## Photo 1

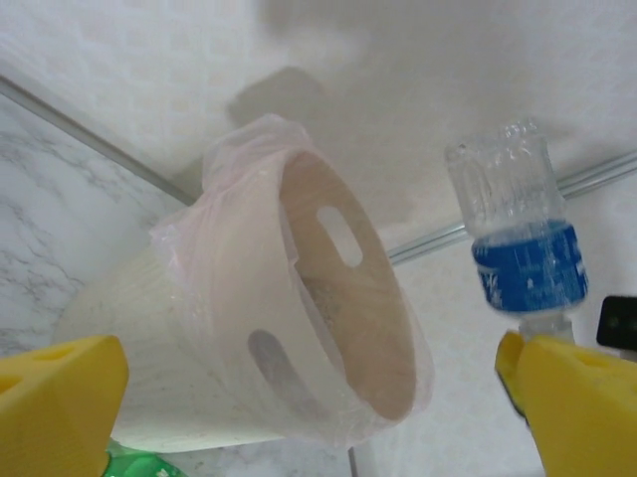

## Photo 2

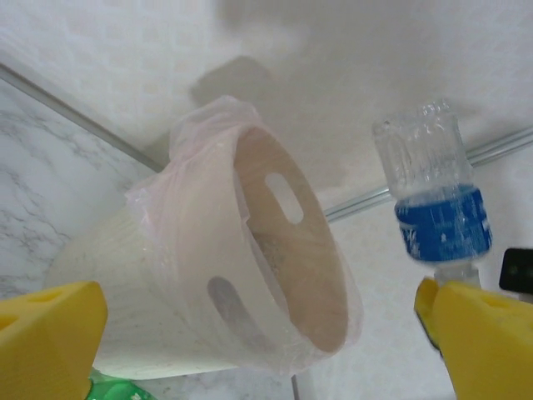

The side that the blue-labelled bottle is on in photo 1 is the right.
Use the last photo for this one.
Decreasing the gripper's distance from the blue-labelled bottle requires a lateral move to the right.
